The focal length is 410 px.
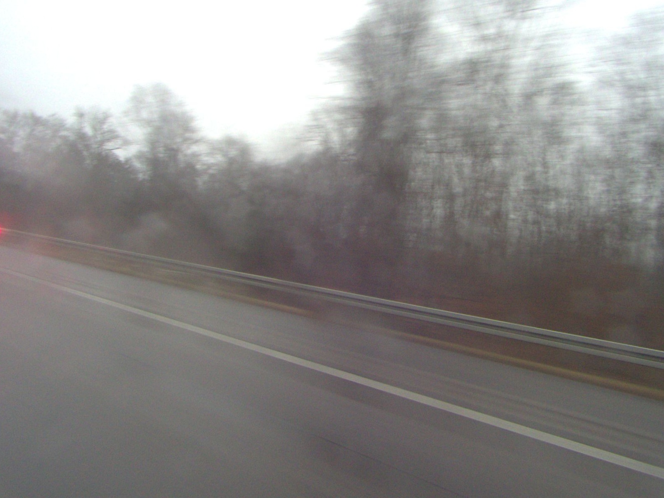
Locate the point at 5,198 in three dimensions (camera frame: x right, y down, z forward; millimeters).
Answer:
(-6830, -1015, 8686)

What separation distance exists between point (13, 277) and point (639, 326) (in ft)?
74.9

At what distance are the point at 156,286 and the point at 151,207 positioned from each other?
132 feet

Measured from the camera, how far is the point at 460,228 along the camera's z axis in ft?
72.3

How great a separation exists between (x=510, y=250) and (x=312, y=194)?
12.7 m

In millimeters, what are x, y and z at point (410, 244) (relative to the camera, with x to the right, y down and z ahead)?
(4565, -243, 23850)

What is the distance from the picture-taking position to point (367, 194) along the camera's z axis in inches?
1035

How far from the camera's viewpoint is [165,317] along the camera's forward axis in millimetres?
7865

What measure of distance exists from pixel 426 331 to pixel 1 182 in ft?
61.9

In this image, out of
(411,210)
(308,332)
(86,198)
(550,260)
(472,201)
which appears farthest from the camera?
(86,198)

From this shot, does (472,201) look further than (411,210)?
No

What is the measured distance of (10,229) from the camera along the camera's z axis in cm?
885

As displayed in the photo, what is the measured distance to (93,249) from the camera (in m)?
16.9

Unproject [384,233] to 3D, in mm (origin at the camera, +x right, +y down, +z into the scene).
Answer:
(3440, -945, 26584)

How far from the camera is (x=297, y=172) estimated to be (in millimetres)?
26937

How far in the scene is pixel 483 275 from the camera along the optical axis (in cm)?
2594

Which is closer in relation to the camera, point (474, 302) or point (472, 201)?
point (474, 302)

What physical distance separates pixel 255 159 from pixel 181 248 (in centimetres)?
1330

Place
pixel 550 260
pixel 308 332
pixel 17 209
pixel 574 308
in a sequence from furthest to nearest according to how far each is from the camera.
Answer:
1. pixel 550 260
2. pixel 574 308
3. pixel 17 209
4. pixel 308 332

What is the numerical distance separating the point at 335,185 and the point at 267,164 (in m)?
4.32

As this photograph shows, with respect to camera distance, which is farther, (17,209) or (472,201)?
(472,201)

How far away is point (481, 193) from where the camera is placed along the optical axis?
22.9 meters

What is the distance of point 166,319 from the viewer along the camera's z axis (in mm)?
7710
